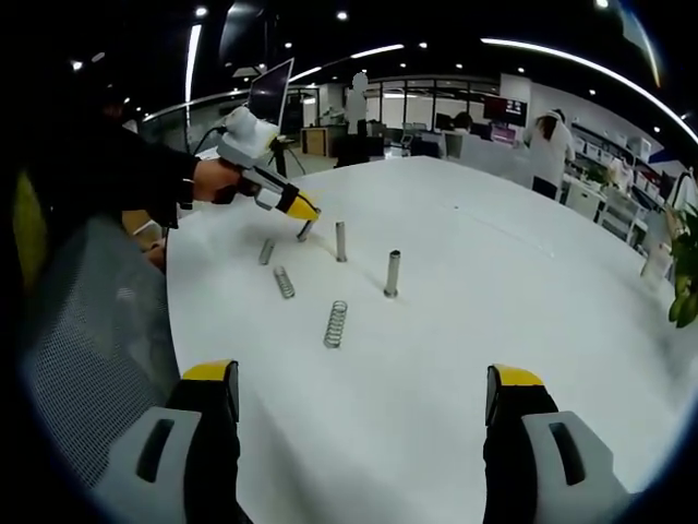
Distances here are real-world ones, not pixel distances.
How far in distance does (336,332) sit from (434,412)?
122 millimetres

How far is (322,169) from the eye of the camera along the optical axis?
3747mm

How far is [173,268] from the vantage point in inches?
12.33

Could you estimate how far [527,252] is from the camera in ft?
1.154

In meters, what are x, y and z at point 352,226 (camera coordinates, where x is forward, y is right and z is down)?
(0.412, -0.009, -0.073)

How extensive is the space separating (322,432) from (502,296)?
0.265 meters

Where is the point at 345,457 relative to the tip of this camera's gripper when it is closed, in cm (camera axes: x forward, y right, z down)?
(0.3, -1.3, 7.9)

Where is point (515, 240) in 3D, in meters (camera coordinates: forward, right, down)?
(0.386, 0.316, -0.053)

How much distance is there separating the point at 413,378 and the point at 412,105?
6495 mm

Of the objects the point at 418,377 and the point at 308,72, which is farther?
the point at 308,72

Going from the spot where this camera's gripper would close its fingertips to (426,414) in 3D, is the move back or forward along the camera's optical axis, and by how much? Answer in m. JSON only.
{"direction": "forward", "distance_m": 0.030}

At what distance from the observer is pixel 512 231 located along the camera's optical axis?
41.4cm

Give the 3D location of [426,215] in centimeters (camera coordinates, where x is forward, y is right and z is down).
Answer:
(45.5, 14.3, -10.6)

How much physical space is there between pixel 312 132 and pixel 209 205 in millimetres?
4952

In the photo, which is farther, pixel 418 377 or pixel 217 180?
pixel 217 180

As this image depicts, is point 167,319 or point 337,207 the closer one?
point 167,319

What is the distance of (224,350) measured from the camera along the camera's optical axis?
201mm

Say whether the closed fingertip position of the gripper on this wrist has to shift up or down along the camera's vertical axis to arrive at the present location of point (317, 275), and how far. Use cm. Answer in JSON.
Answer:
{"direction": "up", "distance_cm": 5.1}

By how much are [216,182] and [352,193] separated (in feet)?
1.168

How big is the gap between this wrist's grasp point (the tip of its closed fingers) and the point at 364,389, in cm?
6.6

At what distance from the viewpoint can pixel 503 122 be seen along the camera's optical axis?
6.999ft

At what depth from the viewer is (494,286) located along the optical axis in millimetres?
279

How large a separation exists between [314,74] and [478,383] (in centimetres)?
703.6

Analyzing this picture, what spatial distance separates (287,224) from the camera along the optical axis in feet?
1.392

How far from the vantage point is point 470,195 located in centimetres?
58.3

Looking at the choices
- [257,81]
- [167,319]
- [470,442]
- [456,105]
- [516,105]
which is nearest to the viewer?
[470,442]

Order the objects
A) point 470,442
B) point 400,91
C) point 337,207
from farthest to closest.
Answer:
point 400,91, point 337,207, point 470,442
